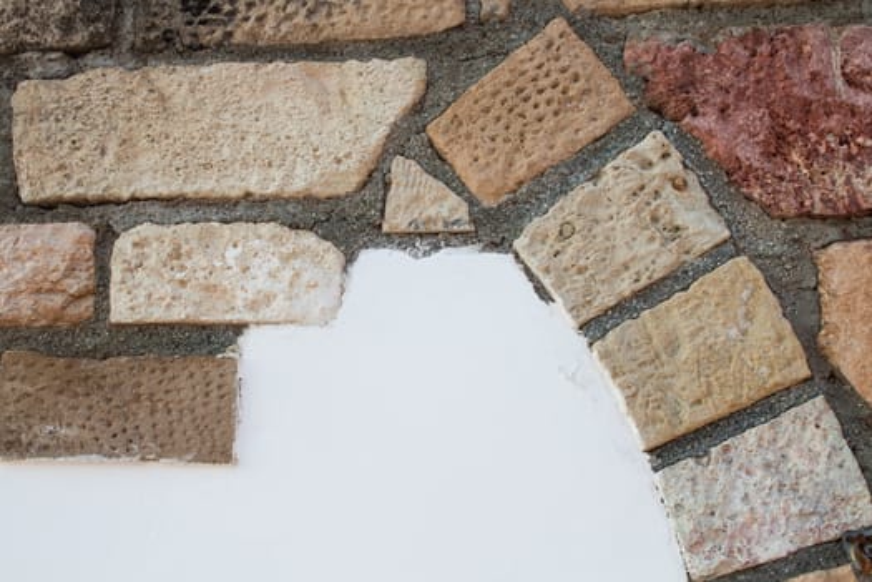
Question: Okay, and how long is the irregular stone shape at pixel (x=208, y=132)? Tell me briefly.
Answer: Maybe 1.2 ft.

